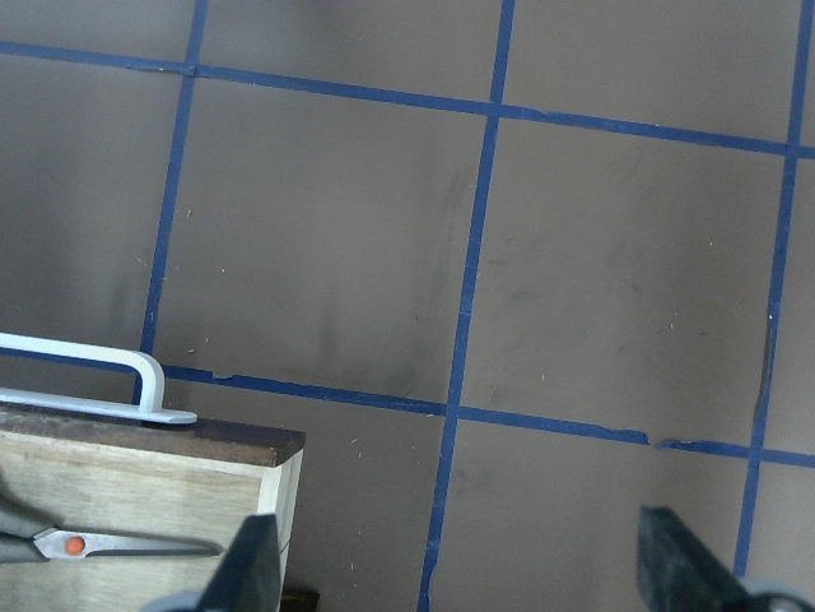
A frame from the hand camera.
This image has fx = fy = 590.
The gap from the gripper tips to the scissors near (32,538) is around 29.2 centimetres.
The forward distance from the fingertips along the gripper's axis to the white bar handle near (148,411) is 14.4 centimetres.
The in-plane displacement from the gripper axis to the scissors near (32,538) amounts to 22.7 centimetres left and 9.0 centimetres down.
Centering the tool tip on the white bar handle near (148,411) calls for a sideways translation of 14.9 centimetres left.
